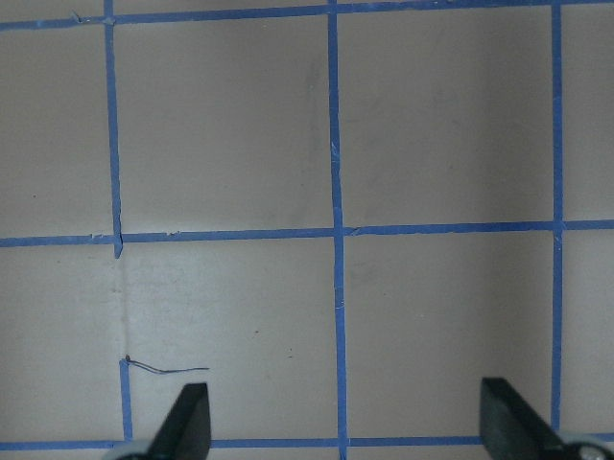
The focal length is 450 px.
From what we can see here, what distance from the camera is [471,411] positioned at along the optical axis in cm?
50.2

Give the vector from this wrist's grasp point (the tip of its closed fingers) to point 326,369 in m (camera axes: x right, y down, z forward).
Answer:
(0.008, 0.100, 0.344)

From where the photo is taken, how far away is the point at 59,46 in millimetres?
490

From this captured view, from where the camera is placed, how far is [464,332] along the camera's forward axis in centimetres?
49.6

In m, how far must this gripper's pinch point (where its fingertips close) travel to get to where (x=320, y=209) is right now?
0.34

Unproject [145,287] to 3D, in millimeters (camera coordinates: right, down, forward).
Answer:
(-185, 65, 504)

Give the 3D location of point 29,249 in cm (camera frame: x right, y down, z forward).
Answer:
(-31.8, 2.2, 50.5)

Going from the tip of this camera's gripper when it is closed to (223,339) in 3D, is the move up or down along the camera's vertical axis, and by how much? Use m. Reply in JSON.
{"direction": "down", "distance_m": 0.067}

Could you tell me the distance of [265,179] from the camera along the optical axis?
49.2cm

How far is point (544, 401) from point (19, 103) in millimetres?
675

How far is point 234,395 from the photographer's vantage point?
50.9 cm

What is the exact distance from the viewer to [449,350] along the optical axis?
1.635 feet

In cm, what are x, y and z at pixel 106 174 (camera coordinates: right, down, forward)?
(-22.6, -6.2, 49.7)

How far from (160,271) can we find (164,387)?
0.440 ft

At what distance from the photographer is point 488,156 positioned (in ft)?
1.59

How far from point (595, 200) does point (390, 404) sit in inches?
12.50

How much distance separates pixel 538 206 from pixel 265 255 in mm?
304

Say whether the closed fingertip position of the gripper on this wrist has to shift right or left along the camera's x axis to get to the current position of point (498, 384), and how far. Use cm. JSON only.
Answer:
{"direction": "right", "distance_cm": 4.7}

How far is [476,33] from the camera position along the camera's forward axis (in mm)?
475

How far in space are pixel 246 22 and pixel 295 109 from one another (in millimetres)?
107

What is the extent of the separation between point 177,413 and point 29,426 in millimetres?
523

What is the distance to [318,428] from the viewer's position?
1.668ft
